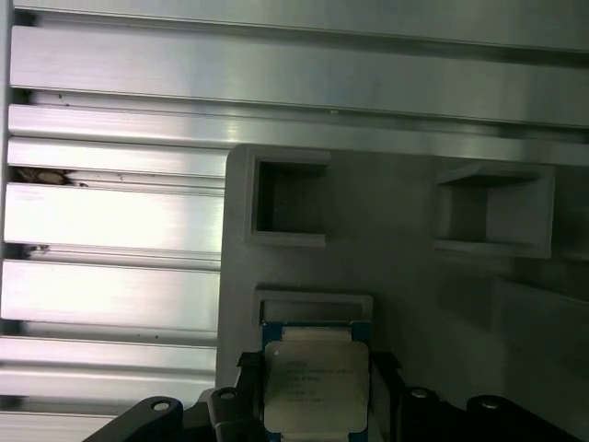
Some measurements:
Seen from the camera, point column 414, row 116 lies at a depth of nineteen centimetres.
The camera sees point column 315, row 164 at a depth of fifteen centimetres.
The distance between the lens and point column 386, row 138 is nineteen centimetres.
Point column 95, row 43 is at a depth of eighteen centimetres.
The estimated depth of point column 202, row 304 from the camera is nineteen centimetres.
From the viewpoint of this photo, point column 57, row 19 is eighteen centimetres away.
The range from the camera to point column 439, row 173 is eighteen centimetres.
